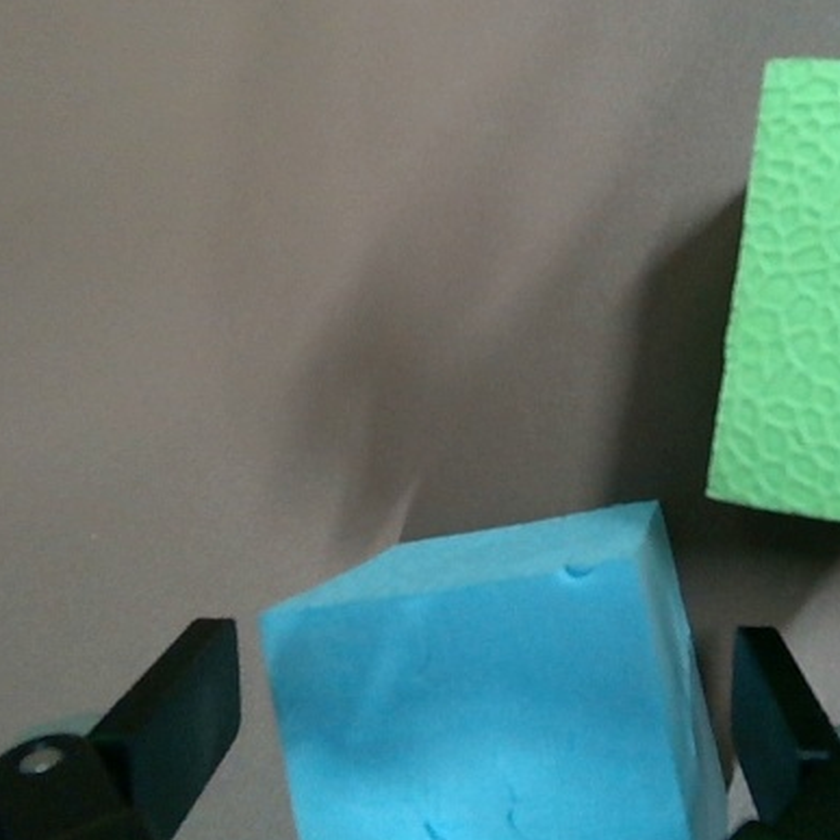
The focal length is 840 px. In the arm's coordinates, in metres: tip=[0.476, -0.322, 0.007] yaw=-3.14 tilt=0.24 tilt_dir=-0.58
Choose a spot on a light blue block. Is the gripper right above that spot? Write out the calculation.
Light blue block: pixel (487, 691)
Where the gripper would land: (488, 670)
Error right in the image ≈ 0.012 m
Error up in the image ≈ 0.012 m, ignoring height (the point only appears below the landing spot because of the viewpoint)
Image right, in the arm's axes = (cos(yaw), sin(yaw)) = (cos(-3.14), sin(-3.14)) = (-1.000, -0.002)
Image up, in the arm's axes = (-sin(yaw), cos(yaw)) = (0.002, -1.000)
Move = error right × image right + error up × image up = 0.012 × (-1.000, -0.002) + 0.012 × (0.002, -1.000) = (-0.012, -0.012) m
New position = tip + move = (0.476, -0.322) + (-0.012, -0.012) = (0.464, -0.334) m
Distance to move = √((-0.012)² + (-0.012)²) = 0.017 m
Lined up (within 0.02 m)? 0.017 < 0.02, so yes
